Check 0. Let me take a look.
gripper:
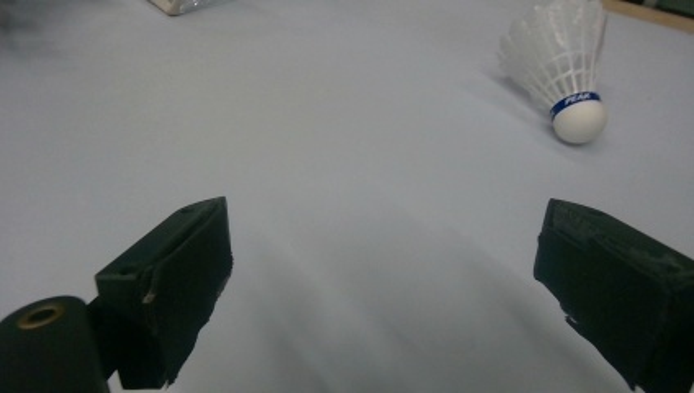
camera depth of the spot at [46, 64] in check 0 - 10.7 inches
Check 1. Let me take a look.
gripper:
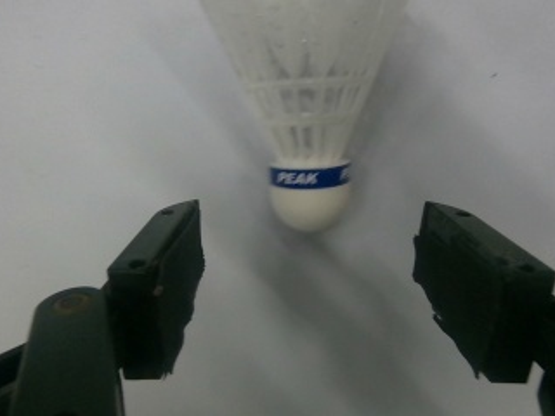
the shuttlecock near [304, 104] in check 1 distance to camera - 4.0 inches
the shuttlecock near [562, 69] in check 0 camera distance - 8.1 inches
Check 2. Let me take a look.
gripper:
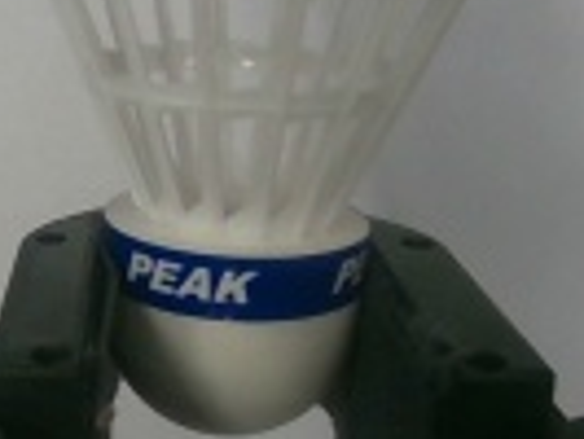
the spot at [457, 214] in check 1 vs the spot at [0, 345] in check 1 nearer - the spot at [457, 214] in check 1
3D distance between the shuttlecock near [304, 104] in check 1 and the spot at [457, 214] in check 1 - 1.9 inches
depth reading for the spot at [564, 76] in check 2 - 11.5 inches
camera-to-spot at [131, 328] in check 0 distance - 2.4 inches
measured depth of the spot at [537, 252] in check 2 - 11.4 inches
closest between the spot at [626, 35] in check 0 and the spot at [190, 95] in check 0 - the spot at [190, 95] in check 0
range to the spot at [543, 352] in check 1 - 2.7 inches
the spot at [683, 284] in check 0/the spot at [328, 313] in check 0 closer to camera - the spot at [683, 284] in check 0
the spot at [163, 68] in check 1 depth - 5.2 inches
